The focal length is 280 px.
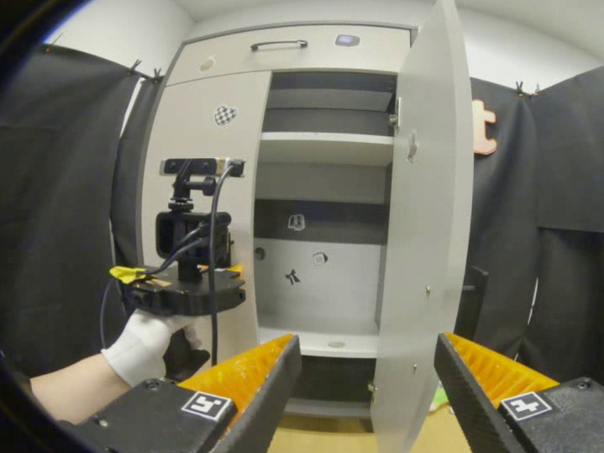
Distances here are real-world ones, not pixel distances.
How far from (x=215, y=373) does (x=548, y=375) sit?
137.0cm

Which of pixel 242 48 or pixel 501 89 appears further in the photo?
pixel 501 89

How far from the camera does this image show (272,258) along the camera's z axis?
801mm

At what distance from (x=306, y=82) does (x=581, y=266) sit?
119.0 cm

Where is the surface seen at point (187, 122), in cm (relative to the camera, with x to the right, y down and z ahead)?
(-23.6, -22.7, 46.1)

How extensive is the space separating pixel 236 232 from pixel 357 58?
426mm

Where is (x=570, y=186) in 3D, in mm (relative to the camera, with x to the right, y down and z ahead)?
(1047, -204, 658)

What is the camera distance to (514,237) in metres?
0.89

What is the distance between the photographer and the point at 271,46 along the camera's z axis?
17.20 inches

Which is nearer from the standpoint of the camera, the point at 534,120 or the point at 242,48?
the point at 242,48

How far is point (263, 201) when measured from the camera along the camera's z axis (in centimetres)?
81.2

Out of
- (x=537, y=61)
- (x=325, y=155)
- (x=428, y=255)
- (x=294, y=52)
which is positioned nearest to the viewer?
(x=428, y=255)

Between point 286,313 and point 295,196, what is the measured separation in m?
0.40

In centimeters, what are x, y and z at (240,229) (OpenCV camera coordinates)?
(-10.7, 0.4, 46.0)

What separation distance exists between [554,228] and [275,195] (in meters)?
1.12

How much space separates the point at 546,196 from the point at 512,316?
0.66 metres

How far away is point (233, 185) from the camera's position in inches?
17.96

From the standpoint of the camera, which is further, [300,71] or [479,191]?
[479,191]

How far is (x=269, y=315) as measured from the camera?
0.76 metres

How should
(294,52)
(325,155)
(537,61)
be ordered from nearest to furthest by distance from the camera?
(294,52) → (325,155) → (537,61)

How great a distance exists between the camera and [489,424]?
48mm

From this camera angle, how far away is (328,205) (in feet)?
2.56

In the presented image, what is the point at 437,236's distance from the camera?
0.669 feet
